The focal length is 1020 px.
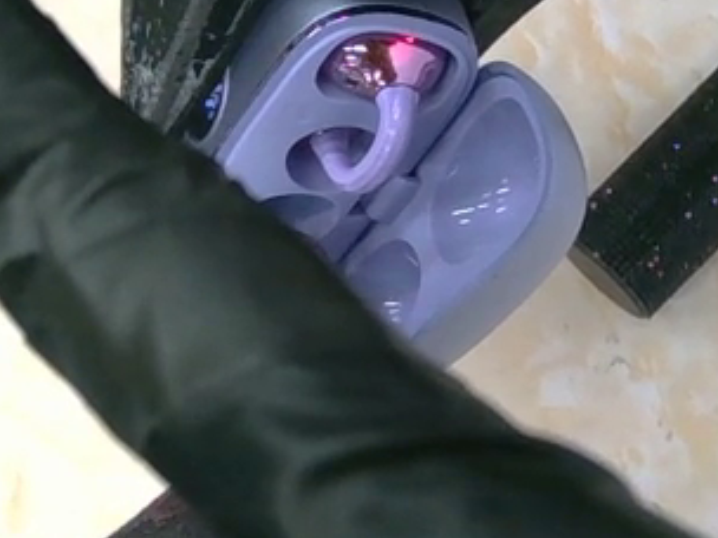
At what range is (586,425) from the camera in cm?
32.7

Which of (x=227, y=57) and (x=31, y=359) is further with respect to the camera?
(x=31, y=359)

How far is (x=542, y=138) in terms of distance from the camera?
127 mm

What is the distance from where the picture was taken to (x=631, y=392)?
1.074 ft

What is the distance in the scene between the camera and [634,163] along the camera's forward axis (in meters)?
0.31

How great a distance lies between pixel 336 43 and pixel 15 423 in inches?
10.08

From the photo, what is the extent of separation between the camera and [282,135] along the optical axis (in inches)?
5.07

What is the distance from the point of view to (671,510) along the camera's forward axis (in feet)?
1.06

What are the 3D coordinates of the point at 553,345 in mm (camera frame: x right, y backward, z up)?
(63, -330, -24)

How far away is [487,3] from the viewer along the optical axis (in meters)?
0.14

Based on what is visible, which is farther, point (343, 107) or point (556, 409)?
point (556, 409)

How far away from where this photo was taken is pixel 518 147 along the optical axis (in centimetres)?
12.8

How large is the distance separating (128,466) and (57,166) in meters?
0.28

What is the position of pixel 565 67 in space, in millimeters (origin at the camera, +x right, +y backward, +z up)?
(69, -340, 68)
